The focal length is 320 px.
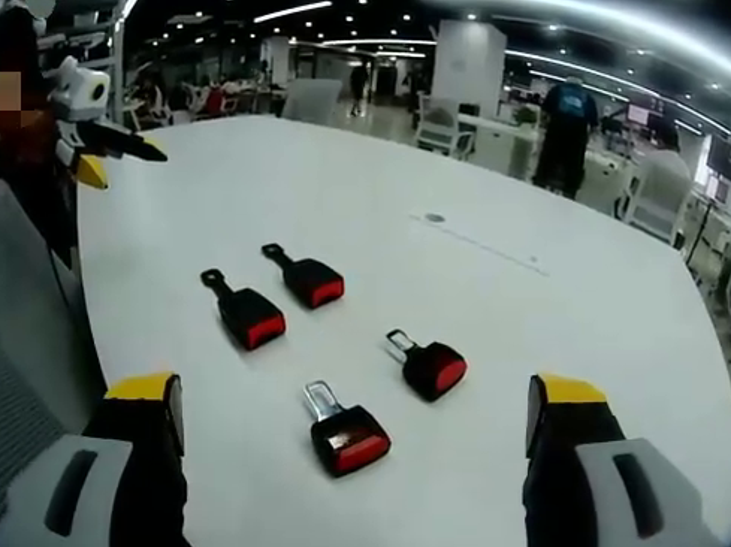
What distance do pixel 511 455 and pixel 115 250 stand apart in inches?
25.65

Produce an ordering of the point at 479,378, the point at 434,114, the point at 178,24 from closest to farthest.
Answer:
the point at 479,378 → the point at 434,114 → the point at 178,24

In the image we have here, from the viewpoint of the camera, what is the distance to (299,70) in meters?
5.850

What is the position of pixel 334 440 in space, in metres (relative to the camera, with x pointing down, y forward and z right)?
(0.130, 0.221, -0.022)

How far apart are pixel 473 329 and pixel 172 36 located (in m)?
7.277

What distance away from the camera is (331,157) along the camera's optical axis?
3.584ft

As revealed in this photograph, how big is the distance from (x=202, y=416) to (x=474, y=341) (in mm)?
320

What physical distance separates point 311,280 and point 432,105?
3023mm

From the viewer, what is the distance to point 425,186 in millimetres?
914

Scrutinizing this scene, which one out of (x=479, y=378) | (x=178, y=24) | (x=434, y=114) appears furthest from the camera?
(x=178, y=24)

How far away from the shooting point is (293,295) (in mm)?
418

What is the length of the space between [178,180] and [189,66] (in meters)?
6.360

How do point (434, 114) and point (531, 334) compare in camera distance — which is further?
point (434, 114)

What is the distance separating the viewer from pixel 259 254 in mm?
493

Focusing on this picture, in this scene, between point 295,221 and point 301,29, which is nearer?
point 295,221

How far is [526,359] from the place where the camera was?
0.358 metres

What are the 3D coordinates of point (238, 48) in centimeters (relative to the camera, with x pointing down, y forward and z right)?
(-480.9, 515.2, -267.2)

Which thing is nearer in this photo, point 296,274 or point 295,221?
point 296,274

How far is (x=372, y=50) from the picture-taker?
5.595m

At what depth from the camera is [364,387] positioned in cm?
30.6

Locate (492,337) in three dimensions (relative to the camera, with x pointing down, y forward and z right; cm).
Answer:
(8.5, 39.0, 16.8)

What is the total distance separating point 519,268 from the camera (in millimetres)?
559

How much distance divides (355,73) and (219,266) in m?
6.775
